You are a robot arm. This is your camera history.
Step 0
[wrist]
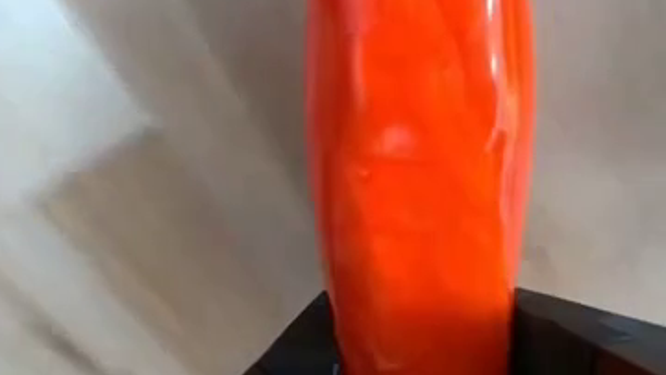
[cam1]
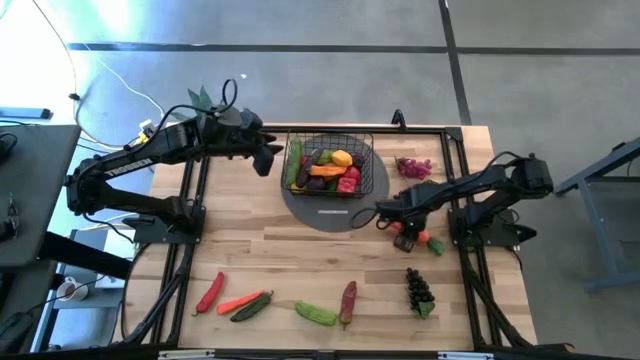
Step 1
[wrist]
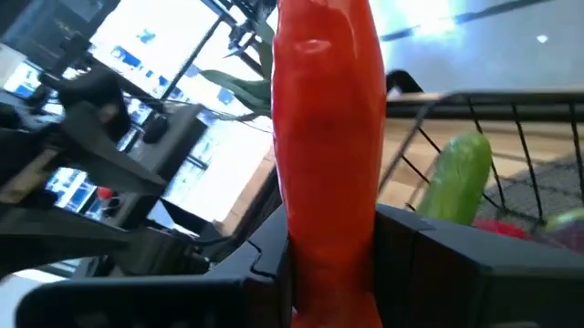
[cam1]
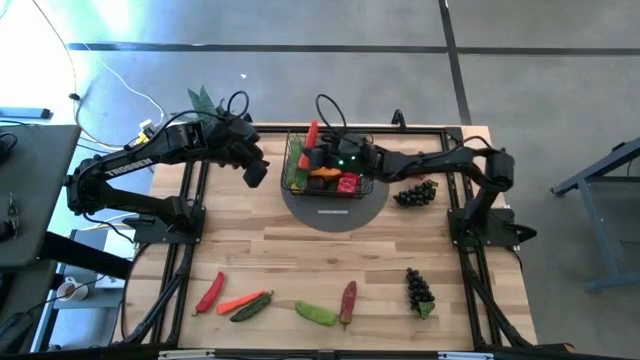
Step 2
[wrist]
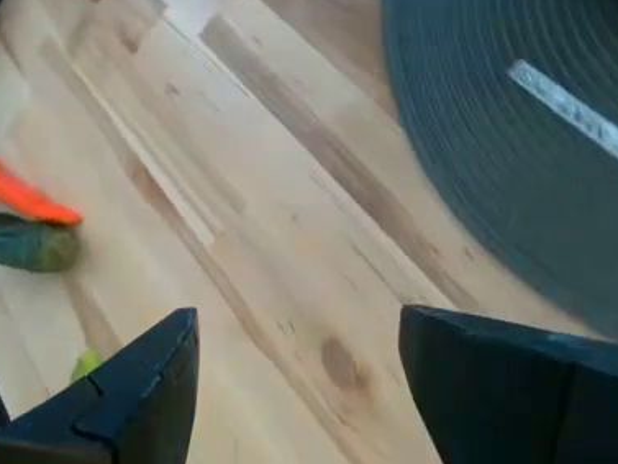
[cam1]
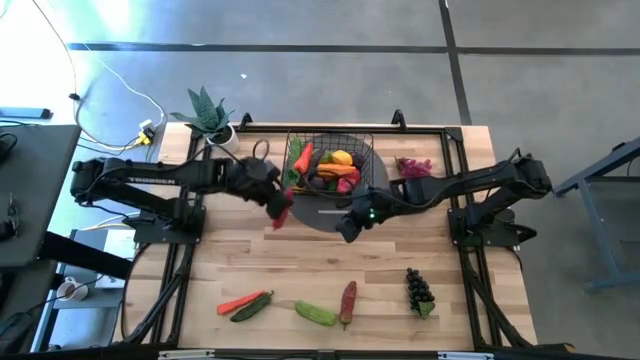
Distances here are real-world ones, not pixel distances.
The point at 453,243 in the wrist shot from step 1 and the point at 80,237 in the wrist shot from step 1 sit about eight inches from each other.
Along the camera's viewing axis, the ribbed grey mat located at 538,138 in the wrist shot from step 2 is ten inches out.
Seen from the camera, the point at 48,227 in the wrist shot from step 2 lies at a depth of fifteen inches.
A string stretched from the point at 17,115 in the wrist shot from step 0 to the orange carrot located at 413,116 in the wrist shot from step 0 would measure three inches.
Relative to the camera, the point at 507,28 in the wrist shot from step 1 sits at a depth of sixty-one inches.
